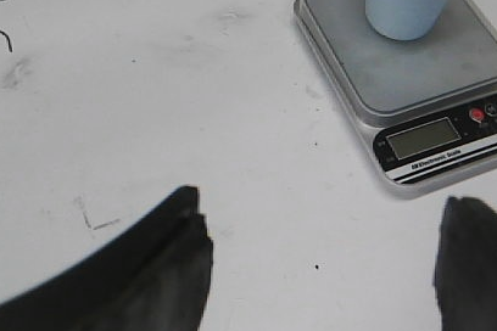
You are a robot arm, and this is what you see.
jaw tips to the scale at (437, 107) forward along the gripper's pointing direction: 33.1 cm
required lateral move for the scale: right
